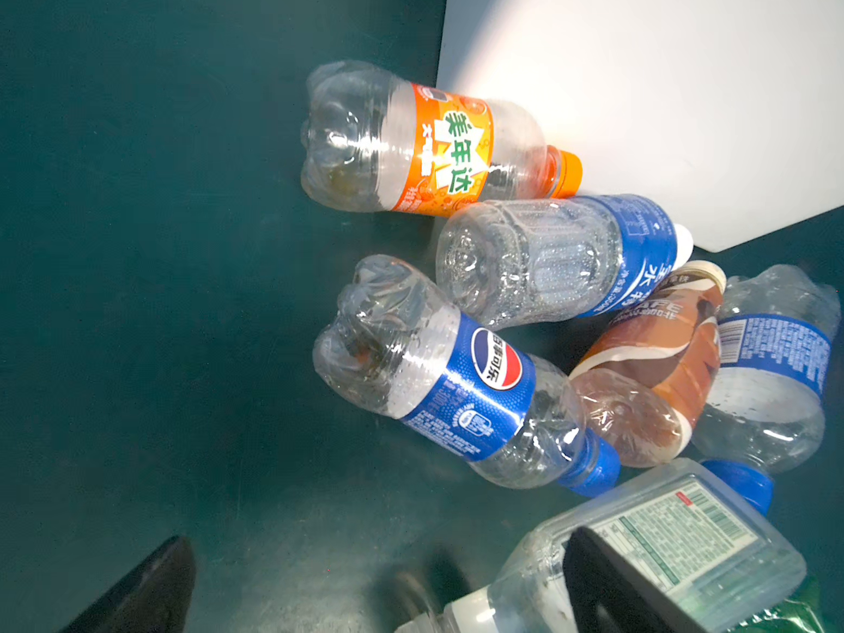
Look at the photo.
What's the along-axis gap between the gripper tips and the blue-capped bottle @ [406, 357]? 5.6 cm.
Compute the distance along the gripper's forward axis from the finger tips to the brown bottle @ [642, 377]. 8.0 cm.
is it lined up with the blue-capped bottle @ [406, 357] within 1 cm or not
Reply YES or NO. NO.
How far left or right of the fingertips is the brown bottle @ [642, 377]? 12.6 cm right.
